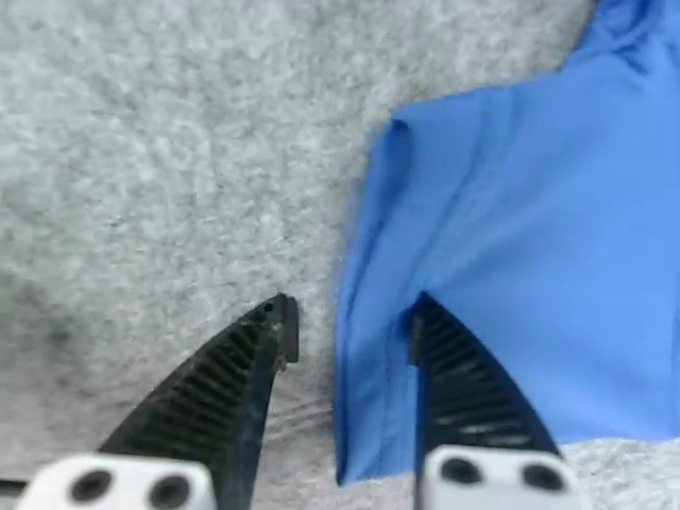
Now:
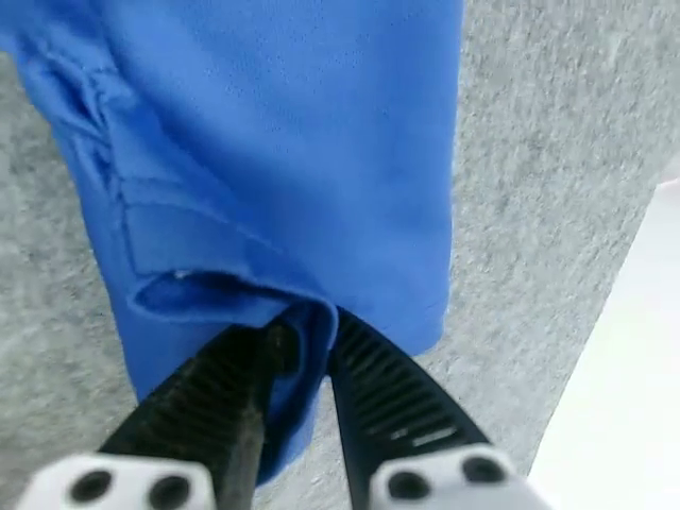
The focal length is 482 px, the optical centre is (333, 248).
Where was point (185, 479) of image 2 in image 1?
on the gripper
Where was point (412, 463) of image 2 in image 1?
on the gripper
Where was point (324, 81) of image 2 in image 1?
out of view
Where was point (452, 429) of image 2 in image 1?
on the gripper
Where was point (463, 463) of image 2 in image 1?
on the gripper
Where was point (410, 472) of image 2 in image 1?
on the gripper
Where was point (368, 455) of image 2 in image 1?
on the gripper
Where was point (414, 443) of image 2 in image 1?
on the gripper
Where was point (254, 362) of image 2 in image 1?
on the gripper
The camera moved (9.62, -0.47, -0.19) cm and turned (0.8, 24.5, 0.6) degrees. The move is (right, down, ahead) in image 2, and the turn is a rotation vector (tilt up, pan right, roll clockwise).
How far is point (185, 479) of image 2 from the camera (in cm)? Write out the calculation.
In image 1: it moves with the camera, so can't triangulate
Depth by eye ≈ 7.4 cm
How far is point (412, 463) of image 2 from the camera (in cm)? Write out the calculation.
In image 1: it moves with the camera, so can't triangulate
Depth by eye ≈ 7.7 cm
